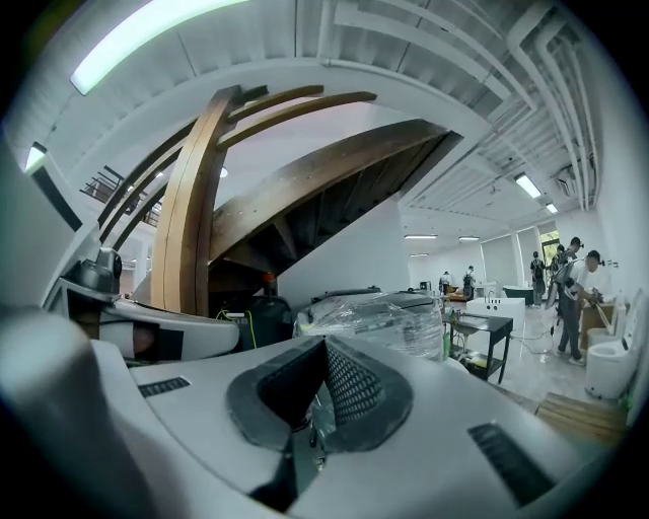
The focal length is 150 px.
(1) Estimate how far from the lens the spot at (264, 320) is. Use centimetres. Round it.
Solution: 93 cm.
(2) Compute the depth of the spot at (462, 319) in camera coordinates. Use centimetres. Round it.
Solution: 148 cm.
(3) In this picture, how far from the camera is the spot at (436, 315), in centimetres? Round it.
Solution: 60 cm.
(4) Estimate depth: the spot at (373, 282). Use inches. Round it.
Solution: 75 in.
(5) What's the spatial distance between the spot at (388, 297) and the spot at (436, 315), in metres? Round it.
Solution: 0.24 m.
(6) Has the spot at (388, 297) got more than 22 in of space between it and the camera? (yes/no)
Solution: Yes.
